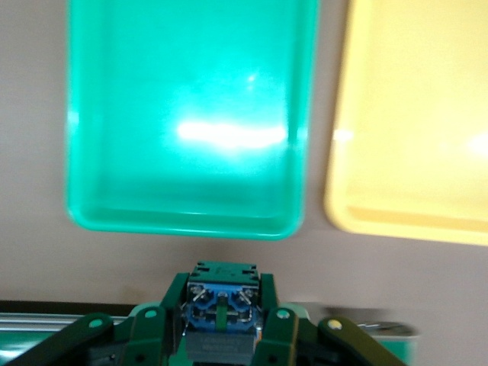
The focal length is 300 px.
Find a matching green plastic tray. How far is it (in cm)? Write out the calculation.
Position in the image: (188, 93)
Edge pixels: (68, 115), (307, 120)
Size in the image = √((307 - 68)² + (120 - 115)²) = 239 px
Physical size ≈ 25.0 cm
Depth = focal length × physical size / size in the image = 300 × 25.0 / 239 = 31.4 cm
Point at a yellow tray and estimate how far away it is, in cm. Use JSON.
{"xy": [407, 177], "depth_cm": 34.5}
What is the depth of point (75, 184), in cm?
31.3
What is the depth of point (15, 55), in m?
0.318
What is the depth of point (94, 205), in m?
0.330
